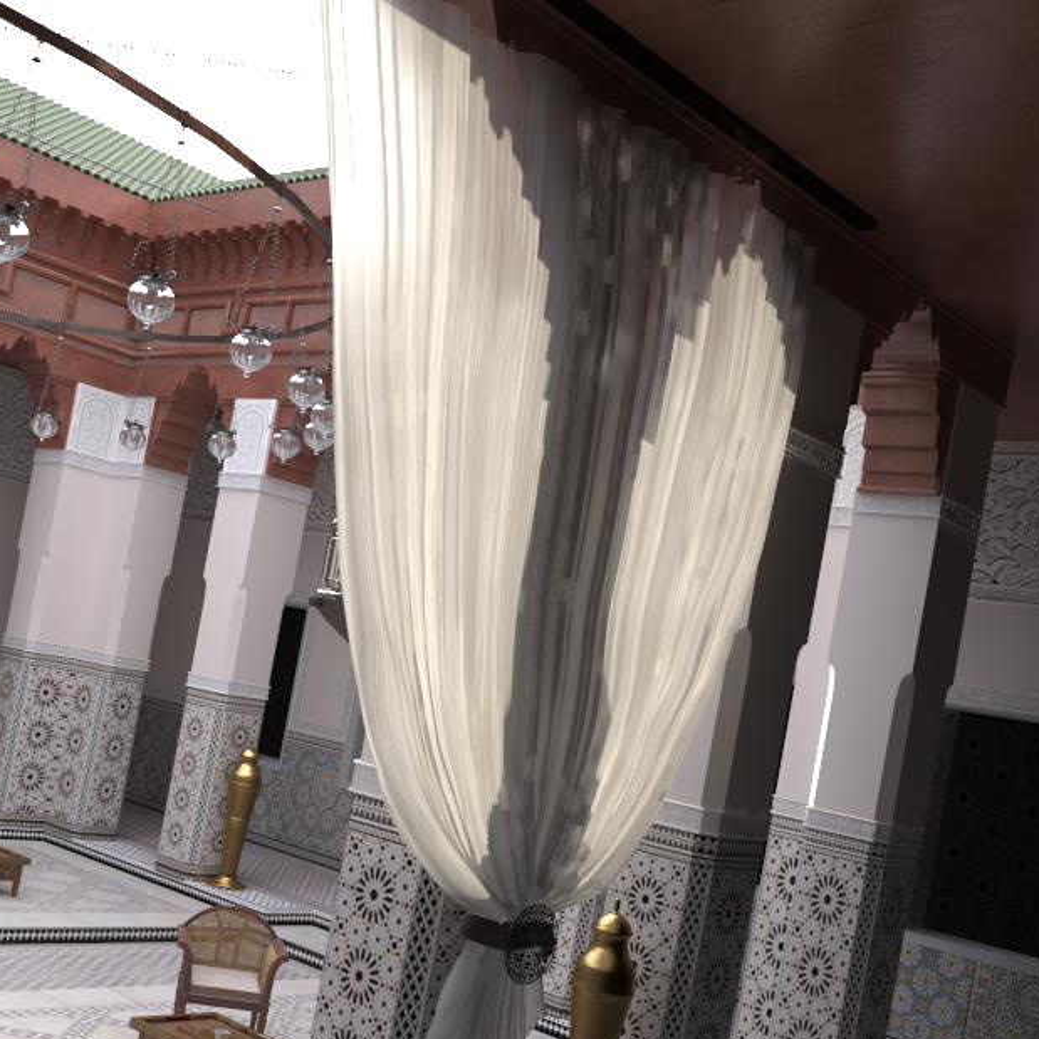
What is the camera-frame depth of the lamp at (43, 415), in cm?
453.6
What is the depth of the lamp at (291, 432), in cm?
396.7
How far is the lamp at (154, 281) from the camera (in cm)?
246.9
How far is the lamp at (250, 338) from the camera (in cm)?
275.2
